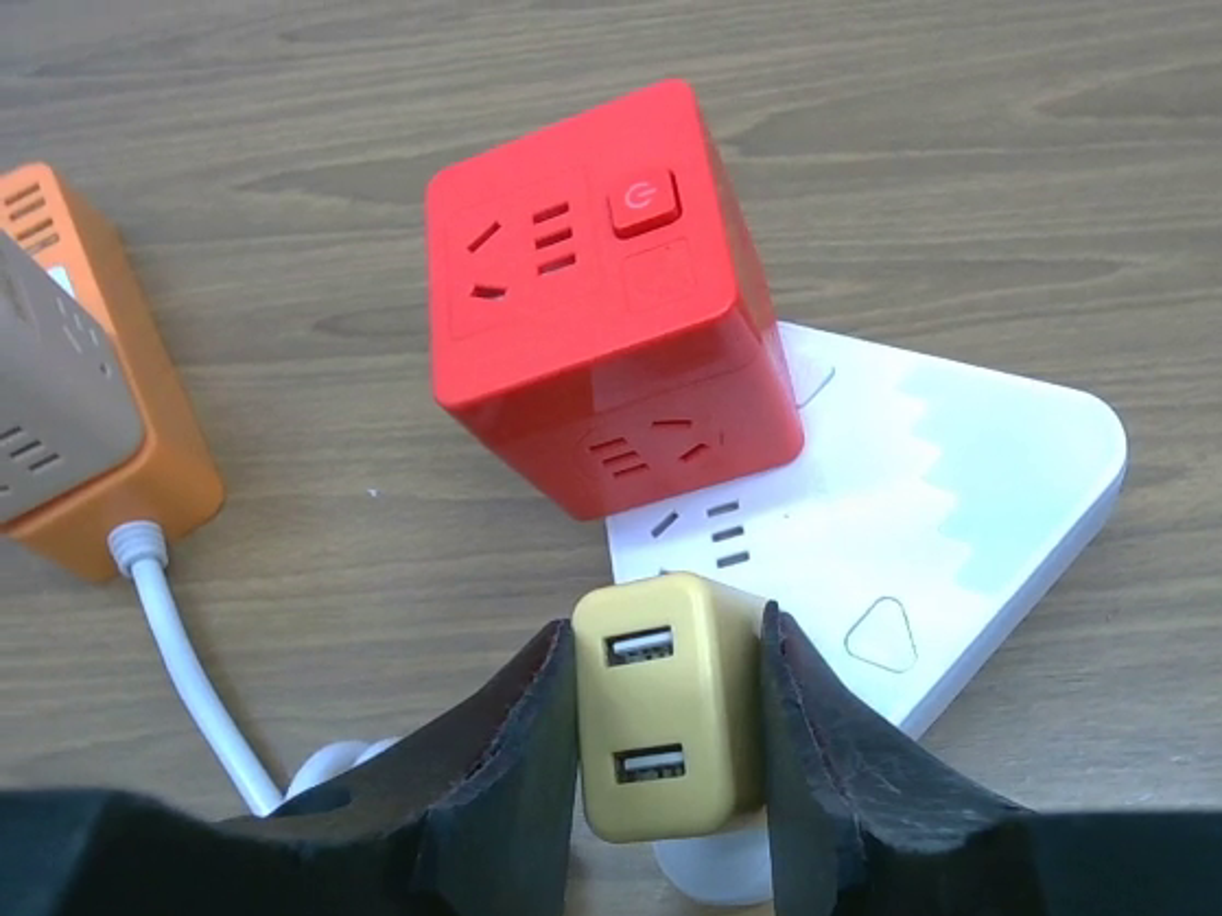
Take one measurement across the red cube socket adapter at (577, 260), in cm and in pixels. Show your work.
Actual span: about 7.8 cm
Edges: (540, 130), (647, 500)
Span in the image = sqrt((647 - 540)^2 + (500 - 130)^2) = 385 px
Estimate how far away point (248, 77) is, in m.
0.316
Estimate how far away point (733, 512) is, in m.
0.194
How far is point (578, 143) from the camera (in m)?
0.161
